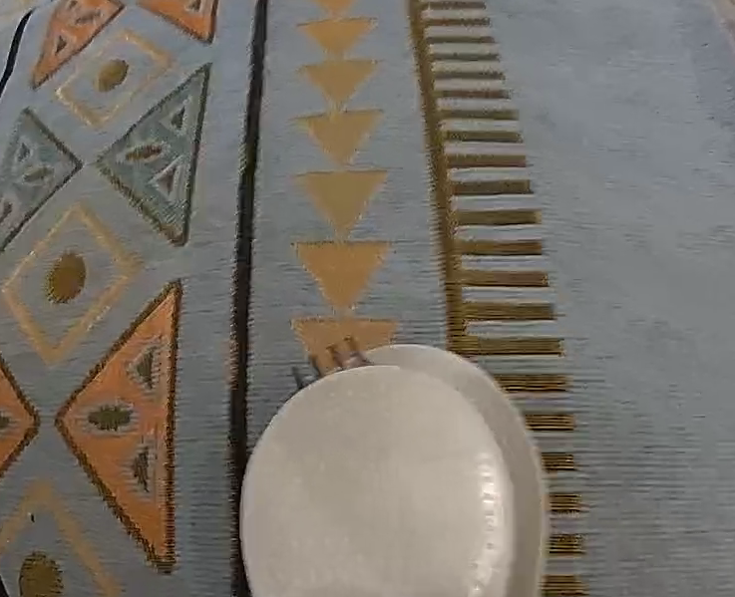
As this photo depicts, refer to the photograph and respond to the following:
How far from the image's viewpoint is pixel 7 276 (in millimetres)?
200

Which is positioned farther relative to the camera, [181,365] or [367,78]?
[367,78]

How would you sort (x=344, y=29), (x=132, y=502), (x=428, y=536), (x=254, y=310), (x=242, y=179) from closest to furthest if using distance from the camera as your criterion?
(x=428, y=536) < (x=132, y=502) < (x=254, y=310) < (x=242, y=179) < (x=344, y=29)

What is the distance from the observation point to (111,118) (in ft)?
0.745

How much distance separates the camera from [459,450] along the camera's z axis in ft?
0.408

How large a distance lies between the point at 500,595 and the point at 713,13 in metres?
0.254

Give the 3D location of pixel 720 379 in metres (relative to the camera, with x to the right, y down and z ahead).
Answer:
(0.101, 0.017, 0.156)

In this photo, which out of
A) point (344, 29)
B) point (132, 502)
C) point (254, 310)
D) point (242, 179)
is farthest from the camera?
point (344, 29)

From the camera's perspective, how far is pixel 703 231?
17.7cm

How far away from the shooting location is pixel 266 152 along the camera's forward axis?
0.206 m

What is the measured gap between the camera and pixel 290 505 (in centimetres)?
12.1

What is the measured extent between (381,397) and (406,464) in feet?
0.053

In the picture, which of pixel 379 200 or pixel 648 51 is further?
pixel 648 51

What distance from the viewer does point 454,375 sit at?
14.0 centimetres

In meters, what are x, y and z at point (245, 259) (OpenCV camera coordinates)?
(-0.037, -0.013, 0.188)

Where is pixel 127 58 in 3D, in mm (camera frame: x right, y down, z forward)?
(-101, -112, 243)

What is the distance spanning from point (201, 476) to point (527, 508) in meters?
0.087

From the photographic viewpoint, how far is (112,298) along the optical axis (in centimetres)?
18.9

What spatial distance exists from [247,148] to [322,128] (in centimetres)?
2.6

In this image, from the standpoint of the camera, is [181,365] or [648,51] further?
[648,51]

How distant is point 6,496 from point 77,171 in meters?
0.123

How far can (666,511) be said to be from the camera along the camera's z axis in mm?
141

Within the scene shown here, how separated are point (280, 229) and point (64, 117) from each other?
0.124 m
